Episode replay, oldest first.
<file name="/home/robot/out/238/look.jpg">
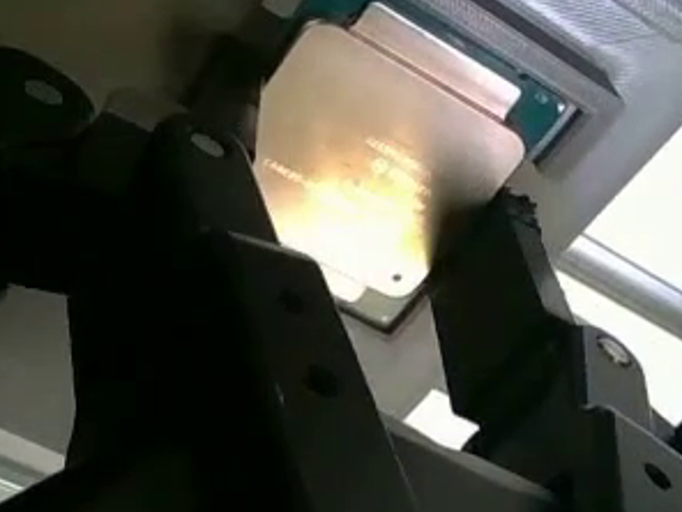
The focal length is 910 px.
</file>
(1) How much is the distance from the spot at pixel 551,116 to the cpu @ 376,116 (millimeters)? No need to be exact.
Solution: Roughly 29 mm in a straight line.
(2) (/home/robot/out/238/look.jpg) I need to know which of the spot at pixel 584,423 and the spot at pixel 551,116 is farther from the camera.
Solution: That would be the spot at pixel 551,116.
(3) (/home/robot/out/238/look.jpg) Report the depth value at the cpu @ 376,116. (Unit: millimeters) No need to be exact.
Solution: Roughly 144 mm.
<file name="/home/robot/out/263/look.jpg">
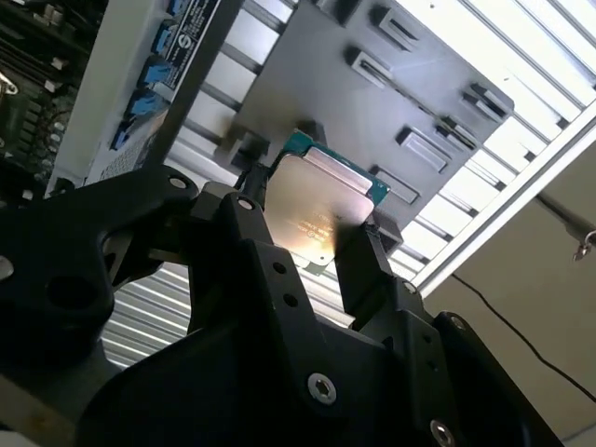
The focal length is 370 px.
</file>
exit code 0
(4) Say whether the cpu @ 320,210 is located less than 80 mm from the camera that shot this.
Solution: no
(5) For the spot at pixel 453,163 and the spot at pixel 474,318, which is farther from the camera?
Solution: My answer is the spot at pixel 474,318.
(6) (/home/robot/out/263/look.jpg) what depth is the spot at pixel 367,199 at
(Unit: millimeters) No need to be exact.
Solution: Estimated at 137 mm.
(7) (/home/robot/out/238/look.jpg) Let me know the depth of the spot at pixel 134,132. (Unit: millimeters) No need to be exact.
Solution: Estimated at 119 mm.
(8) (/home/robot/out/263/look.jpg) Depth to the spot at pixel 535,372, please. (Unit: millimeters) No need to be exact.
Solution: I'd say 1864 mm.
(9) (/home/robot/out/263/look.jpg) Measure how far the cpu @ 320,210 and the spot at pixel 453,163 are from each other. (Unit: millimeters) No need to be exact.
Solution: It comes to 282 mm.
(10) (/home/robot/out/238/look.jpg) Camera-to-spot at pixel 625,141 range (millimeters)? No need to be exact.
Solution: 159 mm or so.
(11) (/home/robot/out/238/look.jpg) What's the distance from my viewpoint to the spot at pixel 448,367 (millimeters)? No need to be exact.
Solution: The spot at pixel 448,367 sits about 148 mm away.
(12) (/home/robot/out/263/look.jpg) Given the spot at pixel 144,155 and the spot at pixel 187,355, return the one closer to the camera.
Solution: The closer one is the spot at pixel 187,355.
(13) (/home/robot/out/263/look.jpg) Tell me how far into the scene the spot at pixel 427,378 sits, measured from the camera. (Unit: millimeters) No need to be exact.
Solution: Depth: 79 mm.
